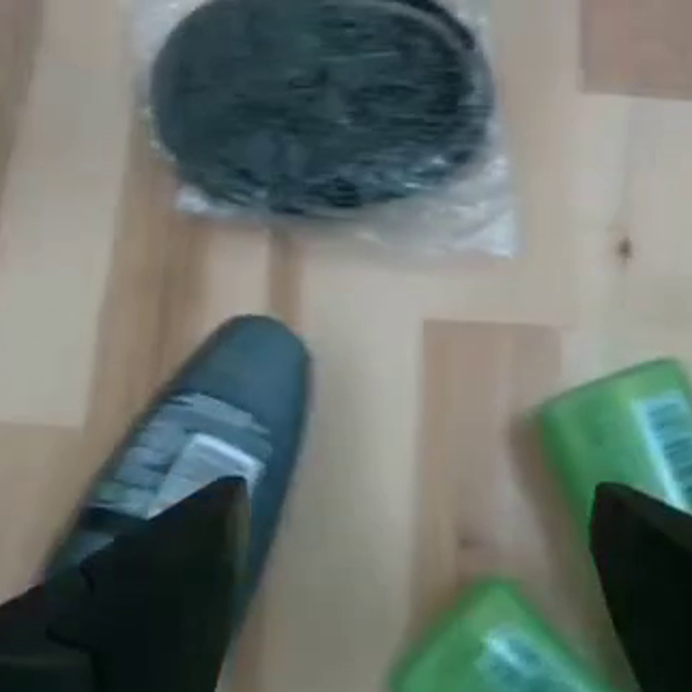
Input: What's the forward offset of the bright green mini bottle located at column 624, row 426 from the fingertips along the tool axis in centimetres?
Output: 5cm
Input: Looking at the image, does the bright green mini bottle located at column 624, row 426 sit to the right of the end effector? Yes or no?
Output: yes
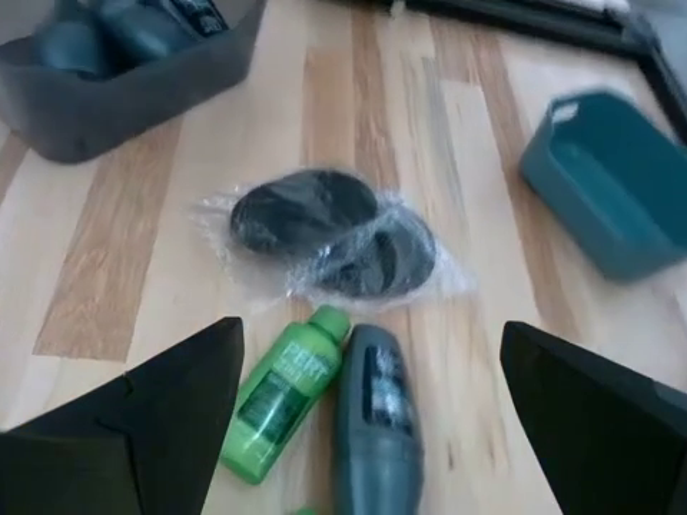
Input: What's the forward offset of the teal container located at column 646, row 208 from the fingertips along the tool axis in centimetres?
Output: 29cm
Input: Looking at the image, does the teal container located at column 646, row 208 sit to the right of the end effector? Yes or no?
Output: yes
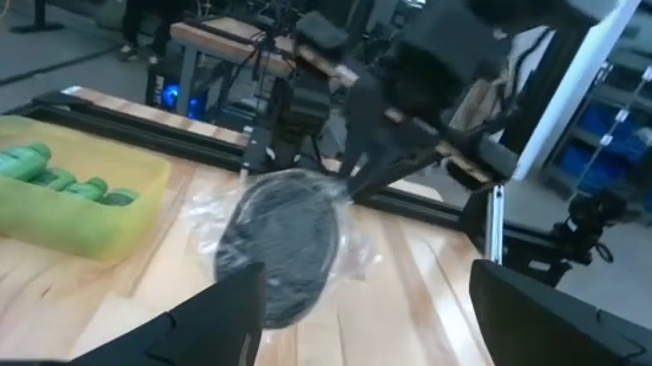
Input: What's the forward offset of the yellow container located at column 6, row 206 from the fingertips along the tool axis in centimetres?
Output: 24cm
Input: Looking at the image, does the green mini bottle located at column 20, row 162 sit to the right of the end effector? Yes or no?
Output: no
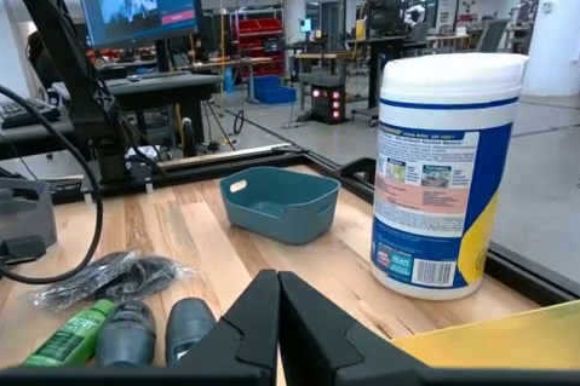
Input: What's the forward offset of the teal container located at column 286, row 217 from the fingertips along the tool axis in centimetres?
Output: 35cm
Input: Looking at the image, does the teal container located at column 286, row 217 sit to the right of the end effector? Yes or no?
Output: yes
